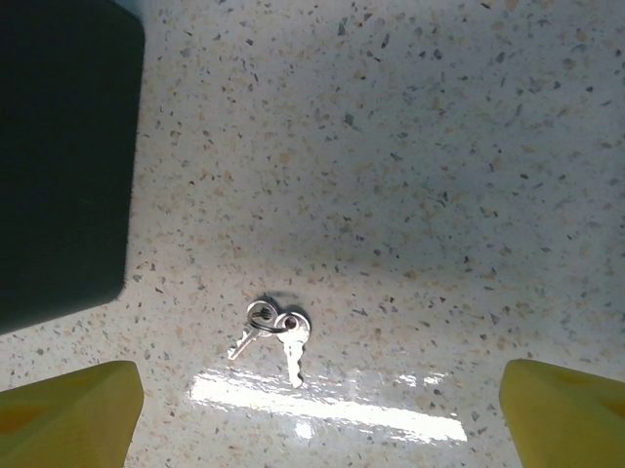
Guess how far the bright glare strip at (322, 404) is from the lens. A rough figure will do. 14 cm
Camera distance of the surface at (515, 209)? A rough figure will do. 12 cm
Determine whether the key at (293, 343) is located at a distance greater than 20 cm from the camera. no
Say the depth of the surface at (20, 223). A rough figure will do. 10 cm
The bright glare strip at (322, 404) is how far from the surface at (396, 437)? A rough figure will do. 3 cm
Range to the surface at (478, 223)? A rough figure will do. 12 cm
